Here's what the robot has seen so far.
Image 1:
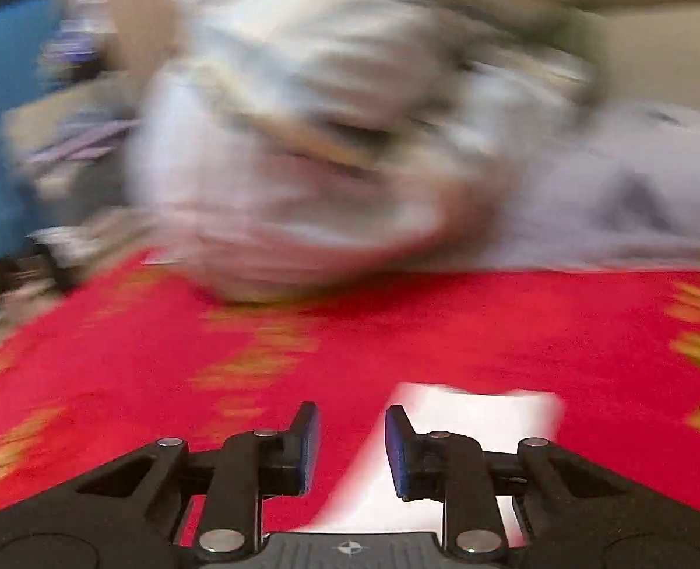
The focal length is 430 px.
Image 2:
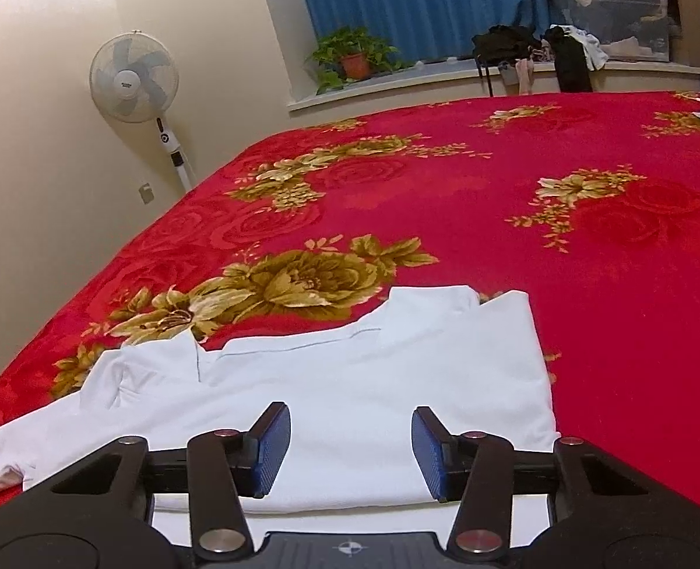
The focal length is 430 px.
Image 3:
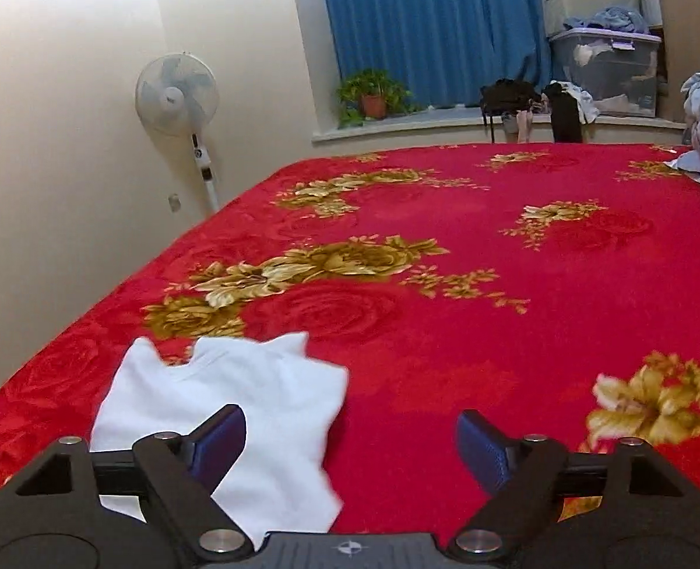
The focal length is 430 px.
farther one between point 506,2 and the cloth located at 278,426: point 506,2
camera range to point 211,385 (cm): 40.9
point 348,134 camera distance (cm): 217.7
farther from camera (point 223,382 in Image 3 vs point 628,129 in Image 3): point 628,129 in Image 3
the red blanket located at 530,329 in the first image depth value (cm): 34.3
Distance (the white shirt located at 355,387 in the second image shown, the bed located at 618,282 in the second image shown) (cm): 29.4
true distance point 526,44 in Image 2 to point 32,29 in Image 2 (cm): 214.1
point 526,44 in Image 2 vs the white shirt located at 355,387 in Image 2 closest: white shirt located at 355,387 in Image 2
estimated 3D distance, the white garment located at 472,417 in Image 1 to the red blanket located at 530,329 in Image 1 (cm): 10.8
